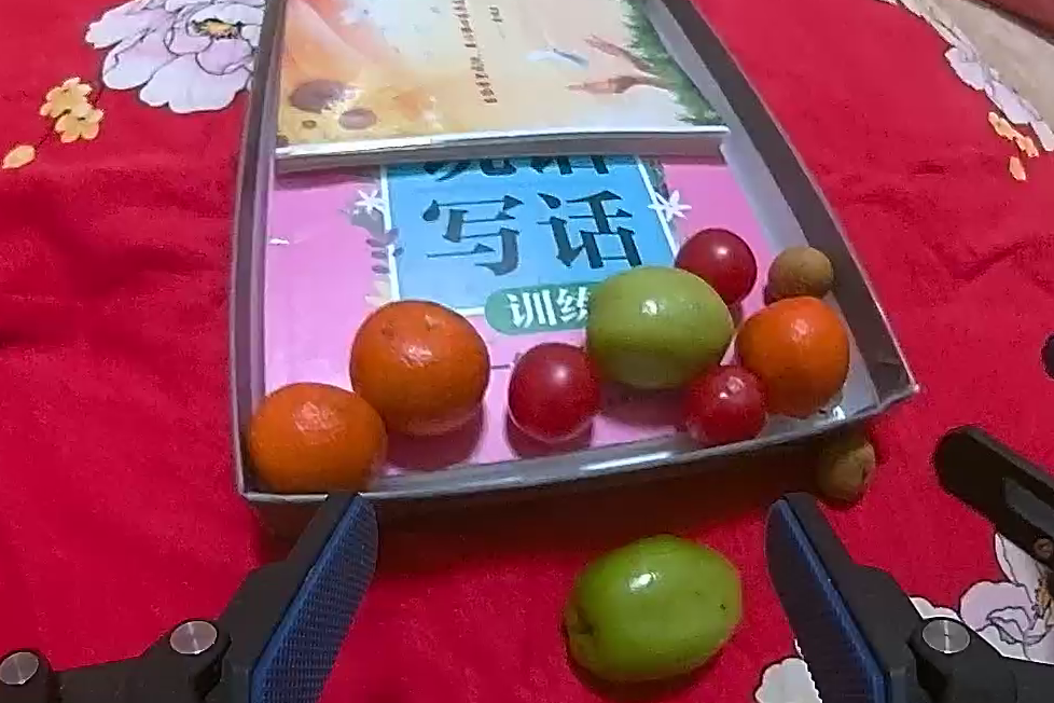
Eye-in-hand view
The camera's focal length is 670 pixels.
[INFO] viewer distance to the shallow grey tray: 11 inches
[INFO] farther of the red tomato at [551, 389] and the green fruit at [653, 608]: the red tomato
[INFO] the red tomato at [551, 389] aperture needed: 1 inch
